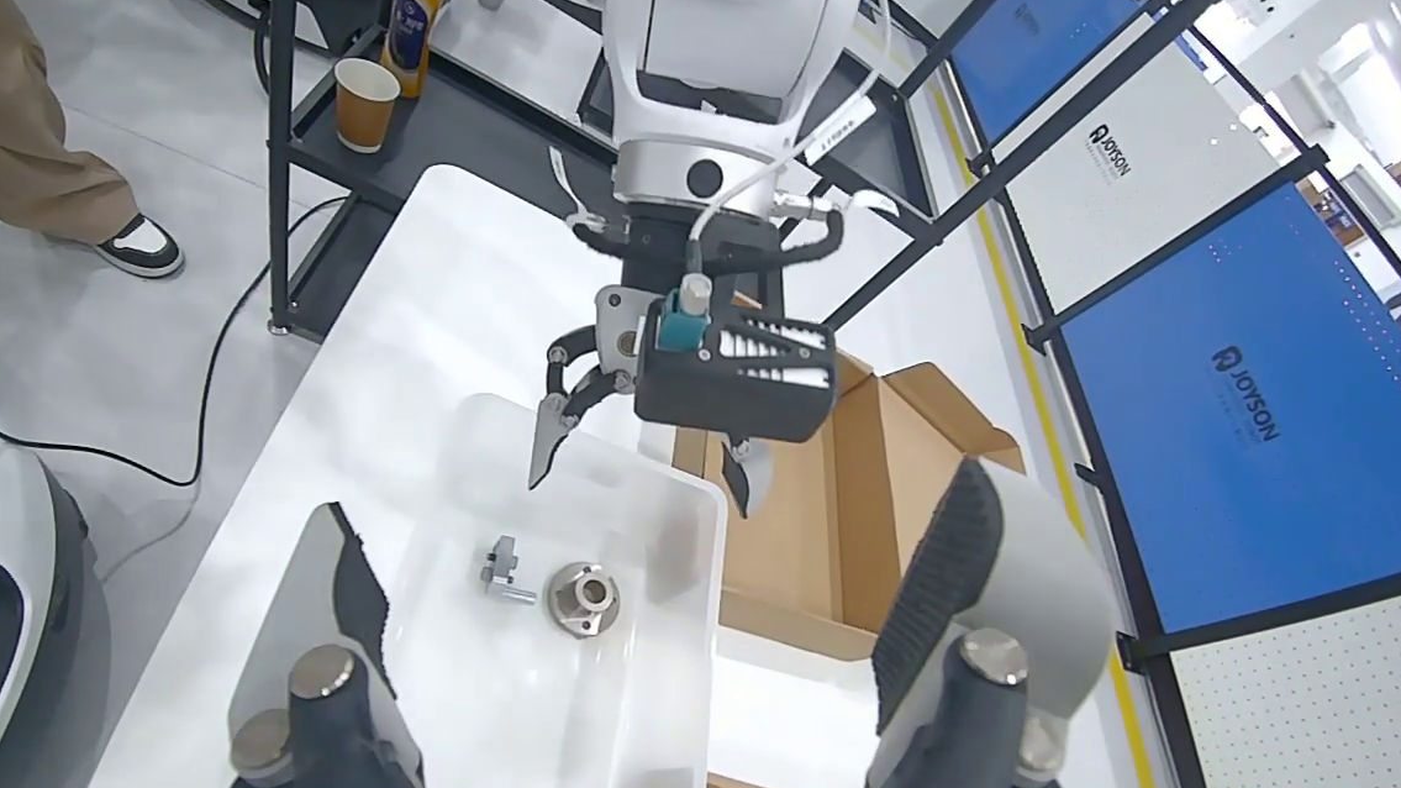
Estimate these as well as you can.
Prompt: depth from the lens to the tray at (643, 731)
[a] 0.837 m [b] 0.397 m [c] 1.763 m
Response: [b] 0.397 m

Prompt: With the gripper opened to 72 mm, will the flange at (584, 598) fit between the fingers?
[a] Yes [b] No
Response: [a] Yes

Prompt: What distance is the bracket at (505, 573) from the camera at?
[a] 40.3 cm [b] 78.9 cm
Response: [a] 40.3 cm

